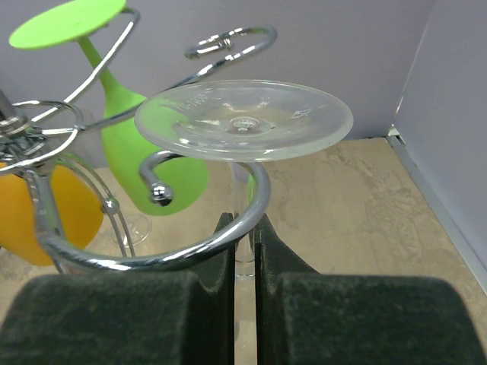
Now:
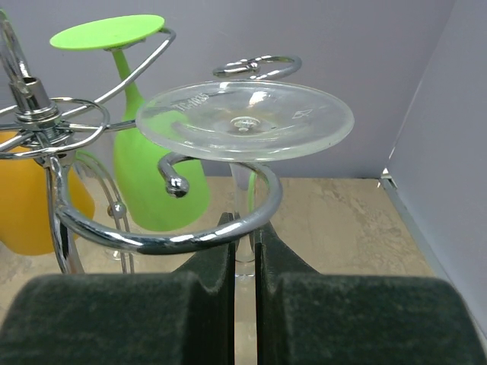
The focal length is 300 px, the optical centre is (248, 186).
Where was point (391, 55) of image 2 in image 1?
out of view
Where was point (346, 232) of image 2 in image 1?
[354, 197]
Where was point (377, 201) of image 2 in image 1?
[385, 161]
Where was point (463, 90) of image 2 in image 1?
[474, 30]
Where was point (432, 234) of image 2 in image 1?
[444, 191]
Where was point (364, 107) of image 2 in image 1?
[365, 62]
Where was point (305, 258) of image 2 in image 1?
[313, 228]
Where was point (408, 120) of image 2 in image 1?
[414, 71]
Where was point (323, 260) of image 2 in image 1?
[332, 228]
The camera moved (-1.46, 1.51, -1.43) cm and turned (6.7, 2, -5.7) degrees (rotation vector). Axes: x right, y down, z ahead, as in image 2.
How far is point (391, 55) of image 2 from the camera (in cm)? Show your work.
Match in image 1: out of view, so can't triangulate
Depth by eye ≈ 52.7 cm
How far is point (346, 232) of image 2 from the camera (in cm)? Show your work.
Match in image 1: (354, 197)
Lens distortion: small
Corrected for the turn = (354, 197) rotated by (-6.7, -2, 5.7) degrees = (340, 242)
Shift in y = 242 − 232 = 10 px
Pixels from centre = 242 − 186 = 56 px
Depth = (focal length × move down − pixels from centre × move ahead) / shift = (300 × 1.51 − 56 × (-1.43)) / 10 = (453 − (-80.08)) / 10 = 533.08 / 10 = 53.3 cm
